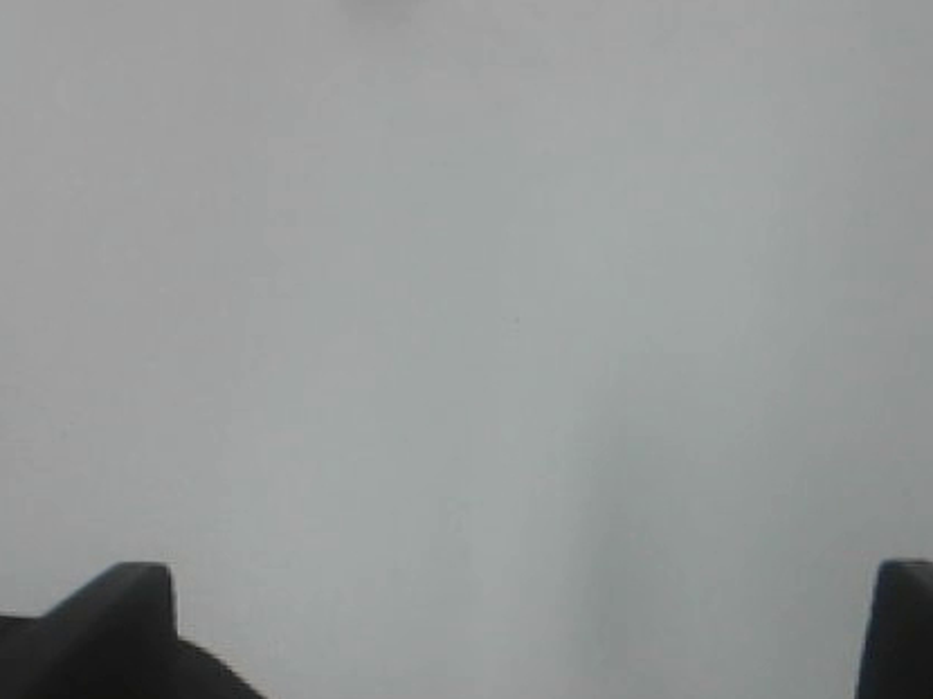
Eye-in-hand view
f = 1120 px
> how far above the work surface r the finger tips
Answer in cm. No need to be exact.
19 centimetres
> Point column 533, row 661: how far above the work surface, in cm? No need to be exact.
0 centimetres
